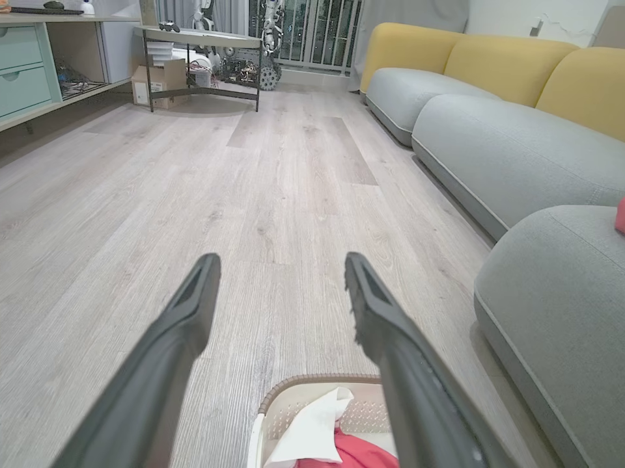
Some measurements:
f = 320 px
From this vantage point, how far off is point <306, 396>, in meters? Looks like 0.459 m.
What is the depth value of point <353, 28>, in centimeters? 346.9 cm.
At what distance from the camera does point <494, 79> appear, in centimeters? Approximately 206.2 cm.
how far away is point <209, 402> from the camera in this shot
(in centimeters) Depth: 55.7 cm.
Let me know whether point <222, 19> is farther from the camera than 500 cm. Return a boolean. False
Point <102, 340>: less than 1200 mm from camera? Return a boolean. True
